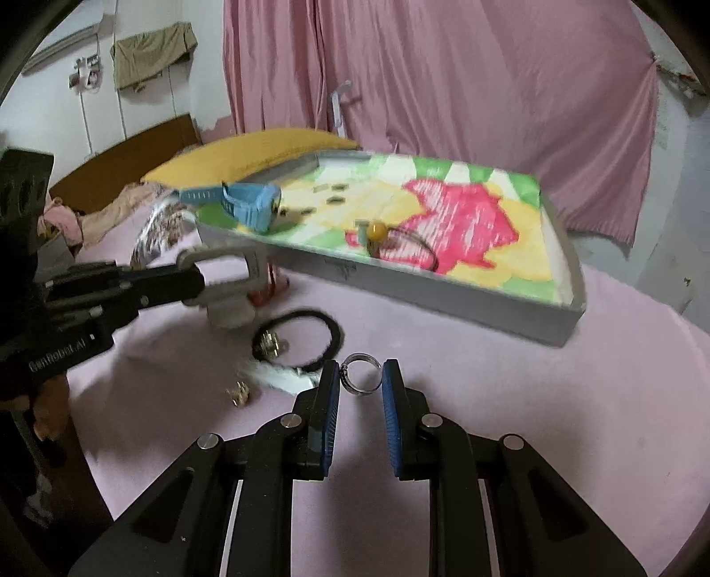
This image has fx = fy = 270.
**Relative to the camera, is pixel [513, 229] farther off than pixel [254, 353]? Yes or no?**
Yes

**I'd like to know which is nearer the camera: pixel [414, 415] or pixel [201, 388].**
Pixel [414, 415]

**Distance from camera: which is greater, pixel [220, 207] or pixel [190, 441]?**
Pixel [220, 207]

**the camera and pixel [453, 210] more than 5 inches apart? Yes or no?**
Yes

